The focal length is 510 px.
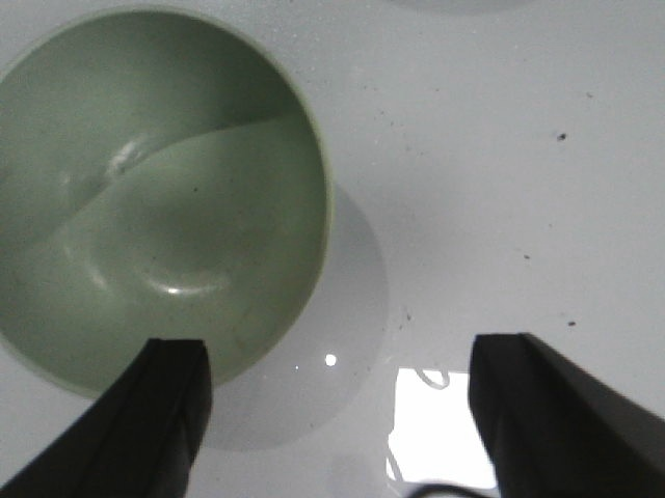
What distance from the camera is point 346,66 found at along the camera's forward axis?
0.775 ft

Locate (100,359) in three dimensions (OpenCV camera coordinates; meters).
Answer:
(-0.087, 0.047, 0.196)

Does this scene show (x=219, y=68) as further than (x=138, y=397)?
Yes

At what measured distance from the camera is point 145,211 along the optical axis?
0.24 meters

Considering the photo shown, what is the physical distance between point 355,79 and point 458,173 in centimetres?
6.4

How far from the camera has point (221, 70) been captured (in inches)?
8.04

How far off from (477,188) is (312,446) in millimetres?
138

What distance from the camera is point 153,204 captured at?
23.7 centimetres

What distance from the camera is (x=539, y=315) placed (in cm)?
22.9

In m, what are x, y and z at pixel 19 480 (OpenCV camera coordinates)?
(-0.043, 0.034, 0.071)

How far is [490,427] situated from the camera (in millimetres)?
99

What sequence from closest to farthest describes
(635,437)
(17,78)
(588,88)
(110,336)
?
(635,437)
(17,78)
(110,336)
(588,88)

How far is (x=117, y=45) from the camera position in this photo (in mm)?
198

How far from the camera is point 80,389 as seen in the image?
0.18 m

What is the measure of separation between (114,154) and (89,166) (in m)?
0.01

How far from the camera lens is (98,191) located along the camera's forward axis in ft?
0.78

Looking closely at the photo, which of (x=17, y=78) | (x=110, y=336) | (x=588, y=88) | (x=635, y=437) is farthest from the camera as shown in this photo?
(x=588, y=88)

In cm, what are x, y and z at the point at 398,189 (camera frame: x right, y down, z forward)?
(3.2, -2.2, 23.3)

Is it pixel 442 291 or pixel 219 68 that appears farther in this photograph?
pixel 442 291

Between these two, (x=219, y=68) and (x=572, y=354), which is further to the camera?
(x=572, y=354)

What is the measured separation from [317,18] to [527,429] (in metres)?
0.21

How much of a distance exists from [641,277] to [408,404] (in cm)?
11.7

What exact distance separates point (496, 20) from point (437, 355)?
155 mm
